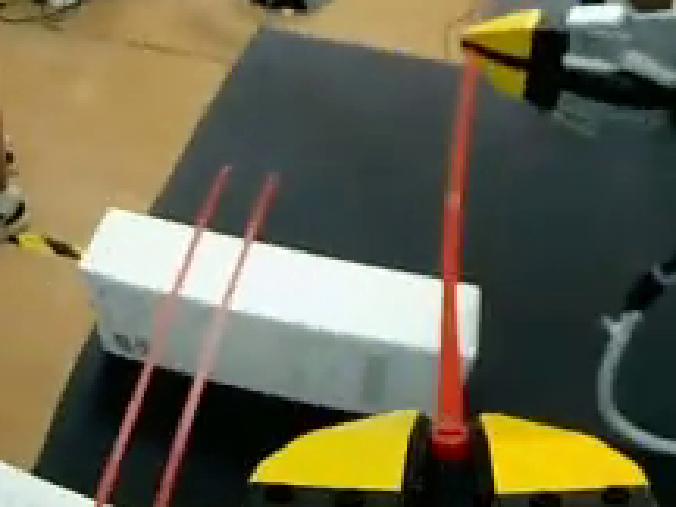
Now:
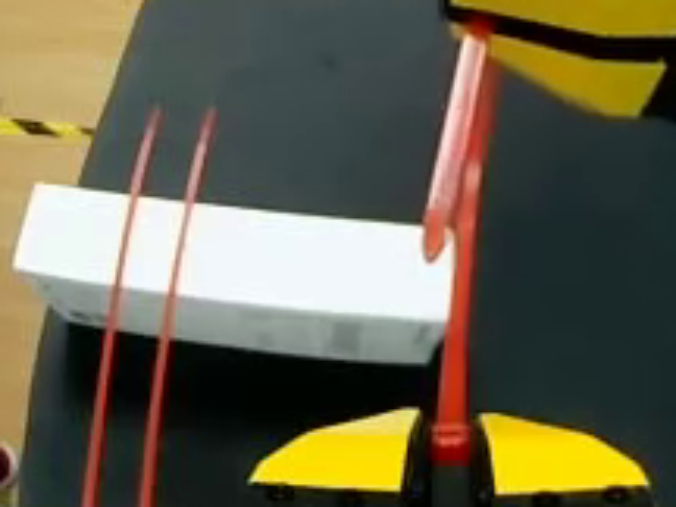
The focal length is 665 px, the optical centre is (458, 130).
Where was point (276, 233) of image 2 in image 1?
[324, 272]
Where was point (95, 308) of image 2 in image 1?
[141, 331]
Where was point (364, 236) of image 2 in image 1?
[401, 282]
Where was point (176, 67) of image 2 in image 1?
[234, 163]
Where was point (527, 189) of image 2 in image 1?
[543, 292]
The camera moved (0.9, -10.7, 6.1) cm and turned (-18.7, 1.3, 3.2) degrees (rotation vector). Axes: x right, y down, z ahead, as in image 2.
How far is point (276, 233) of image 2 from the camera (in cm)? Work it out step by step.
Same point in image 1: (324, 272)
Lens distortion: small
Without the rotation = (324, 272) rotated by (18.7, -1.3, -3.2) degrees = (313, 60)
Parallax in y = 60 − 233 = -173 px
Pixels from centre = 60 − 130 = -70 px
Depth = (focal length × move down − pixels from centre × move ahead) ÷ parallax = (665 × (-10.7) − (-70) × 6.1) ÷ (-173) = (-7115.5 − (-427)) ÷ (-173) = -6688.5 ÷ (-173) = 38.7 cm
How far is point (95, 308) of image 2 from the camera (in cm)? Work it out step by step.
Same point in image 1: (141, 331)
Lens distortion: too large to triangulate
Estimated depth ≈ 38.6 cm
